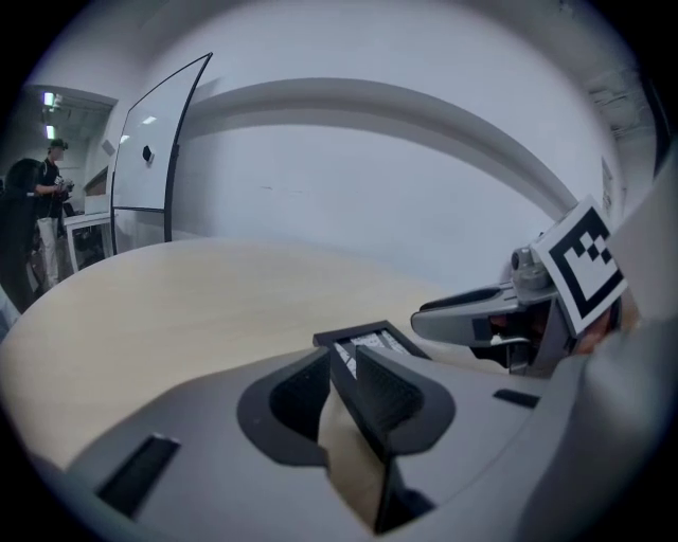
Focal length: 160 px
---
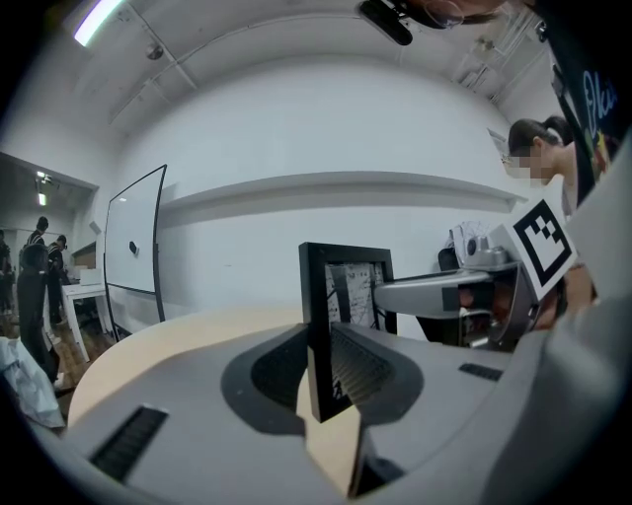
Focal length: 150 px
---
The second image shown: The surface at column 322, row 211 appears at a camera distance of 94.3 cm.
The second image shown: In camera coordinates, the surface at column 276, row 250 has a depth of 95.7 cm.
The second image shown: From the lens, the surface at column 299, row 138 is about 80.4 cm away.
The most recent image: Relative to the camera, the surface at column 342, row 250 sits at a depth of 12.4 cm.
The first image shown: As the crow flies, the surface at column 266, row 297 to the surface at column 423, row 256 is 75.0 cm.
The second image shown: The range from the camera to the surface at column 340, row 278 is 12.0 cm.
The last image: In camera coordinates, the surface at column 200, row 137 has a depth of 86.1 cm.
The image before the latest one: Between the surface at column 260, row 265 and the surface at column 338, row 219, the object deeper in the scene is the surface at column 338, row 219.
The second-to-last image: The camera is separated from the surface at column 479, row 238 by 68.1 cm.
